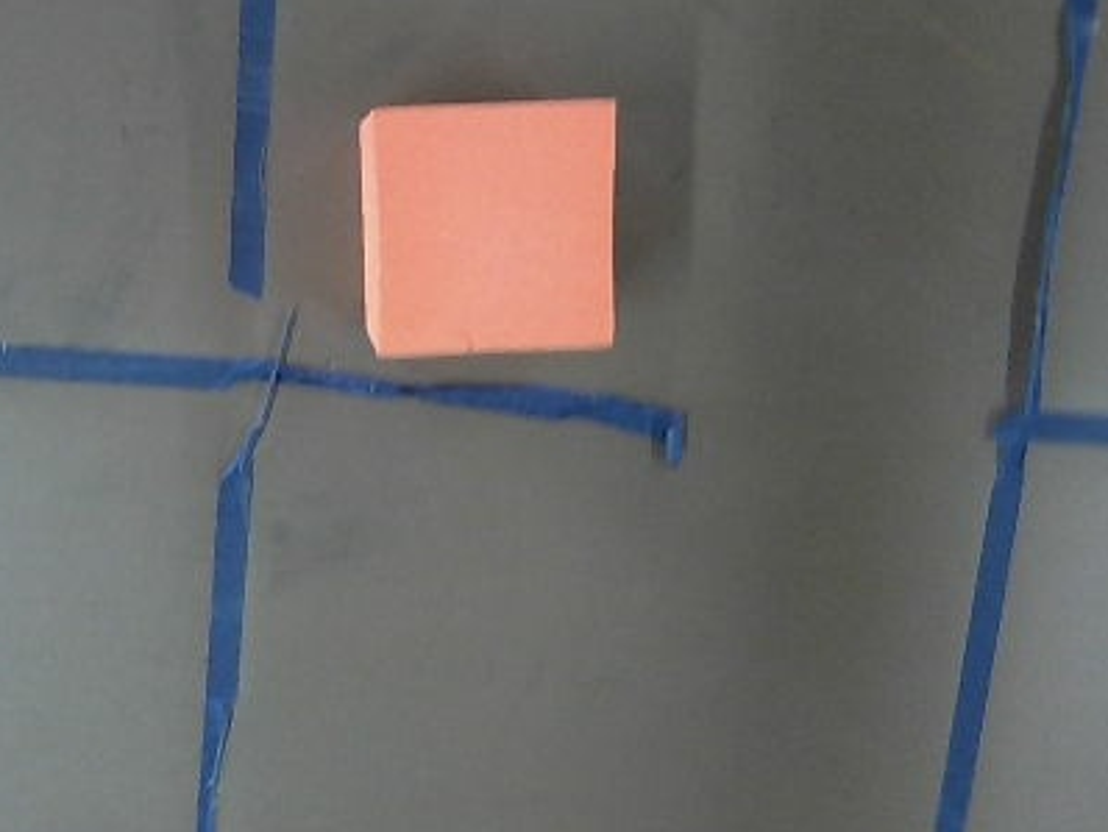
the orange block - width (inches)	2.4
